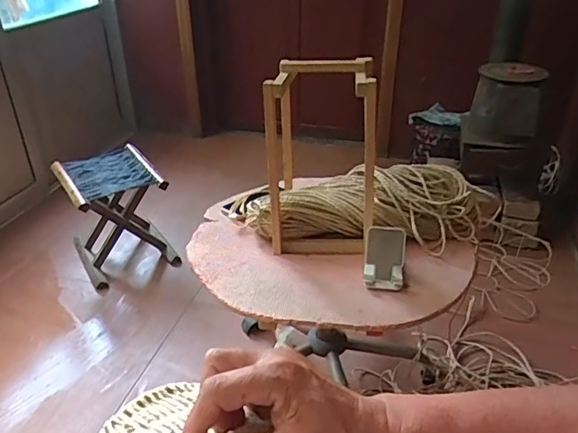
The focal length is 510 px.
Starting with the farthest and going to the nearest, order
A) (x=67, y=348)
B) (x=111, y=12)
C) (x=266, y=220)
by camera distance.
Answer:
1. (x=111, y=12)
2. (x=67, y=348)
3. (x=266, y=220)

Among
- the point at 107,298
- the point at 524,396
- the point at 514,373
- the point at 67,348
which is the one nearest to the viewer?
the point at 524,396

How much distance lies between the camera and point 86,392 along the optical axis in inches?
46.63

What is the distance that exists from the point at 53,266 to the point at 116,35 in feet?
3.403

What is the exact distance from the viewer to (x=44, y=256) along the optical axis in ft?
5.296

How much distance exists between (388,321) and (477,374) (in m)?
0.528

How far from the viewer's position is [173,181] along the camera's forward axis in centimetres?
232.3

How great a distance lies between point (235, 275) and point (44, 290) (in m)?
0.861

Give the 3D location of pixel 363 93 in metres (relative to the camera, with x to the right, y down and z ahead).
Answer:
(0.120, -0.199, 0.826)

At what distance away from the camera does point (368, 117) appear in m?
0.862

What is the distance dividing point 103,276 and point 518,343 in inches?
45.63

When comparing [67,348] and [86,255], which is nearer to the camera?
[67,348]

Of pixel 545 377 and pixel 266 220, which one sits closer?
pixel 266 220

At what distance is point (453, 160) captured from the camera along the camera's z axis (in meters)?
1.940

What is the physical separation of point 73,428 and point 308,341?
21.26 inches

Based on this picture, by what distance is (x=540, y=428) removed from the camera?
0.375 metres

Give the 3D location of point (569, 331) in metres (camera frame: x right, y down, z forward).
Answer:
(0.722, 0.296, 1.320)

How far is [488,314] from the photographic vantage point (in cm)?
137.4

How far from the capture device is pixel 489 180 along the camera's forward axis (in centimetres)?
174.5

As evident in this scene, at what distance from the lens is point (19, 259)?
1.590m

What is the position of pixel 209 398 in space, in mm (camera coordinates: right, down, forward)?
(-52, 121, 340)

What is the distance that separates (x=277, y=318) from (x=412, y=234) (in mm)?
324

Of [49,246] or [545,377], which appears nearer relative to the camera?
[545,377]
